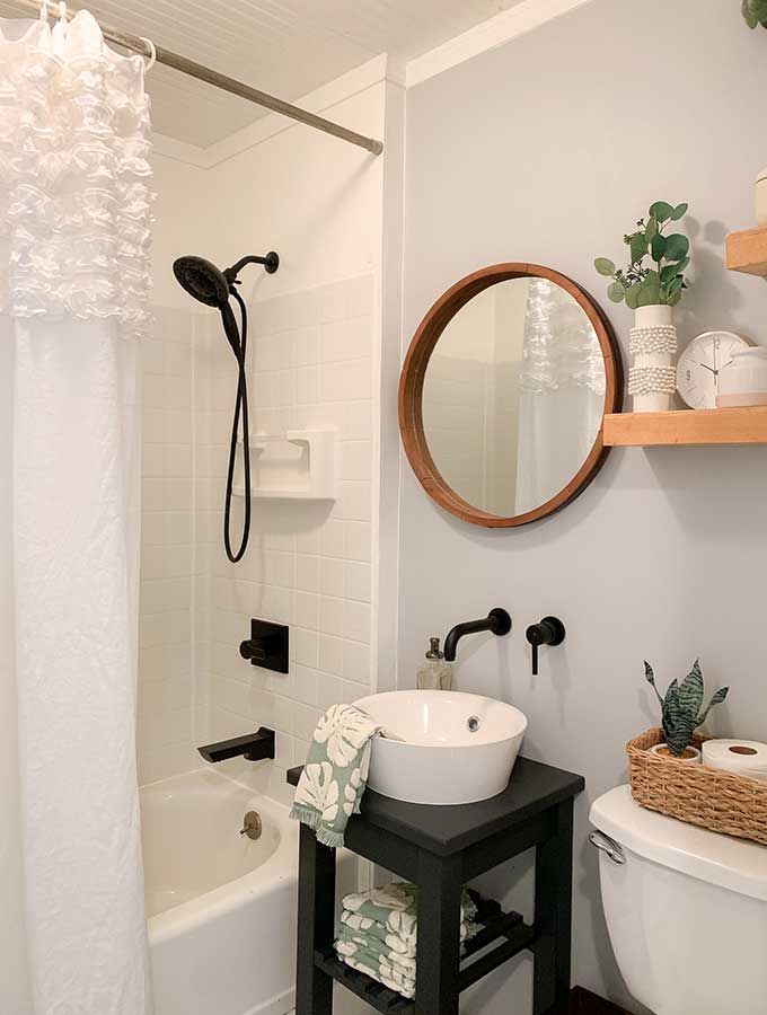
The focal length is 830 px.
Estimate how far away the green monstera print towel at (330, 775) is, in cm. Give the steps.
Opposite edges: (358, 708), (316, 838)
Physical span ≈ 26.7 cm
Apparent span = sqrt((358 - 316)^2 + (838 - 708)^2) = 137 px
Distance = focal length * physical span / apparent span = 830 * 26.7 / 137 = 161.8 cm
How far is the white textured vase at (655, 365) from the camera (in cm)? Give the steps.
Opposite edges: (654, 305), (651, 412)
Physical span ≈ 19.2 cm
Apparent span = sqrt((654 - 651)^2 + (412 - 305)^2) = 107 px
Distance = focal length * physical span / apparent span = 830 * 19.2 / 107 = 148.9 cm
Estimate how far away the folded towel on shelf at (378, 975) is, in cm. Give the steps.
Opposite edges: (341, 961), (415, 980)
Physical span ≈ 14.9 cm
Apparent span = sqrt((415 - 341)^2 + (980 - 961)^2) = 76 px
Distance = focal length * physical span / apparent span = 830 * 14.9 / 76 = 162.7 cm
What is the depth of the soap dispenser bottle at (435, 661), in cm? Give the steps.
Opposite edges: (435, 637), (435, 690)
Physical span ≈ 12.5 cm
Apparent span = 690 - 637 = 53 px
Distance = focal length * physical span / apparent span = 830 * 12.5 / 53 = 195.8 cm
